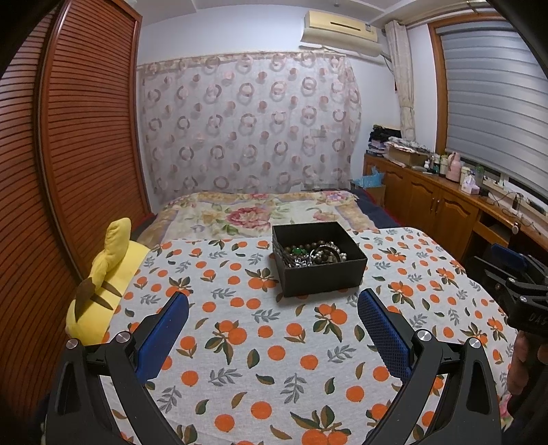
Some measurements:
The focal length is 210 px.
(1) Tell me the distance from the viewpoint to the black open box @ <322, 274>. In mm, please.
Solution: 288mm
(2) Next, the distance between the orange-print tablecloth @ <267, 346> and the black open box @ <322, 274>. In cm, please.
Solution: 12.4cm
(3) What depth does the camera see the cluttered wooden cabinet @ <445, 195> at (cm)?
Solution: 111.6cm
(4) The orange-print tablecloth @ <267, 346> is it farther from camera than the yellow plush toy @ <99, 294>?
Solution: no
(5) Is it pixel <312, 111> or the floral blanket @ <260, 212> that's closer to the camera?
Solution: the floral blanket @ <260, 212>
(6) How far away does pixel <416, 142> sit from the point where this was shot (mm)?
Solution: 1698mm
